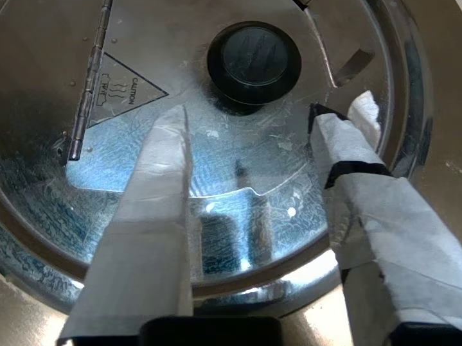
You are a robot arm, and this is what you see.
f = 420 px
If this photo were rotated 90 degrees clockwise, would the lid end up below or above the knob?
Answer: Above
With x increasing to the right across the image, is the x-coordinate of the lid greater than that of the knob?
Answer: No
